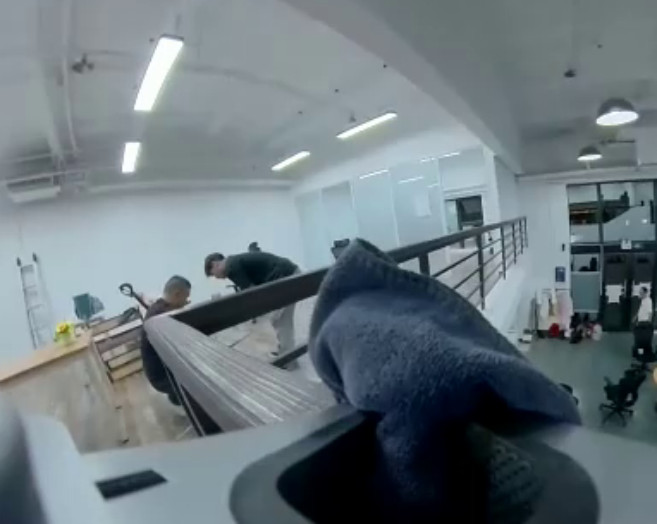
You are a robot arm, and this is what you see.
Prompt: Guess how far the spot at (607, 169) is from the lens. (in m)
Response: Maybe 4.17 meters.

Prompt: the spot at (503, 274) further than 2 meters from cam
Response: Yep

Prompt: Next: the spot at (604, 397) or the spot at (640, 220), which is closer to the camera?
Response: Going with the spot at (604, 397).

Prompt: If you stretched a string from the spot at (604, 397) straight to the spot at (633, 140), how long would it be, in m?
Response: Roughly 5.89 meters in a straight line.

